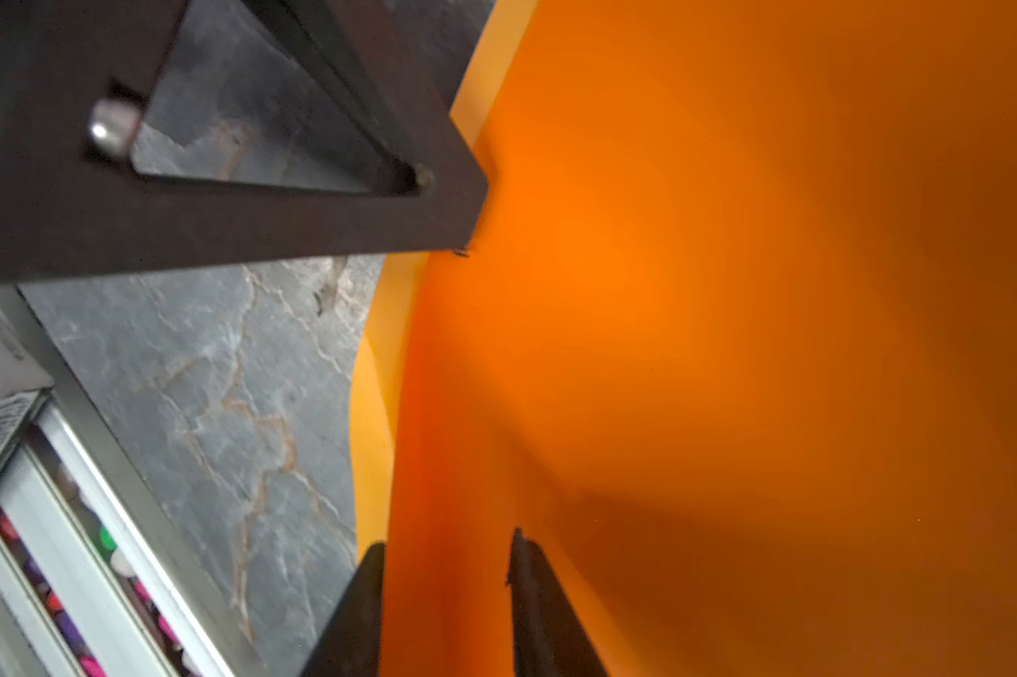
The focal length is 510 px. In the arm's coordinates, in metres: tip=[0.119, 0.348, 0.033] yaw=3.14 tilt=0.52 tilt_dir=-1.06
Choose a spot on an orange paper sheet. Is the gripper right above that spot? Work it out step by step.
Orange paper sheet: pixel (781, 357)
Where the gripper would land: (464, 529)
Error right in the image ≈ 0.061 m
Error up in the image ≈ 0.037 m
Image right, in the arm's axes = (cos(yaw), sin(yaw)) = (cos(3.14), sin(3.14)) = (-1.000, 0.002)
Image up, in the arm's axes = (-sin(yaw), cos(yaw)) = (-0.002, -1.000)
Move = error right · image right + error up · image up = 0.061 · (-1.000, 0.002) + 0.037 · (-0.002, -1.000) = (-0.061, -0.037) m
Target = tip + move = (0.119, 0.348) + (-0.061, -0.037) = (0.058, 0.311) m
Length of the move = √((-0.061)² + (-0.037)²) = 0.071 m
Lined up (within 0.02 m)? 0.071 ≥ 0.02, so no
